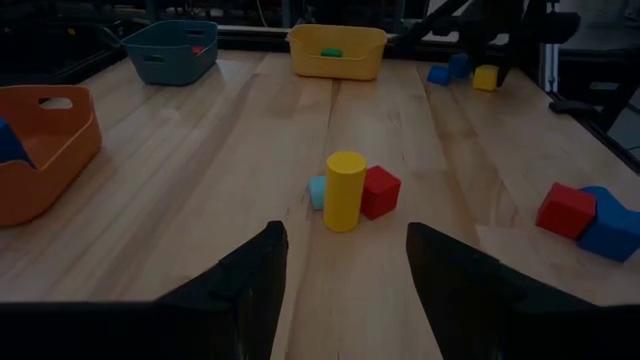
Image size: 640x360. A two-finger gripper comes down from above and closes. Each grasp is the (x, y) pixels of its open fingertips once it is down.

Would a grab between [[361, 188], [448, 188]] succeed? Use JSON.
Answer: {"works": false, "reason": "finger_hits_object"}

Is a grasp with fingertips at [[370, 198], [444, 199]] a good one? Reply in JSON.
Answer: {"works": false, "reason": "finger_hits_object"}

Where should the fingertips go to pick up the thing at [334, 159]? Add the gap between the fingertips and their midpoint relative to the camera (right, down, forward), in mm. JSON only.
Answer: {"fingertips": [[311, 191], [376, 197]], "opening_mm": 50, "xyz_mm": [16, 8, 251]}

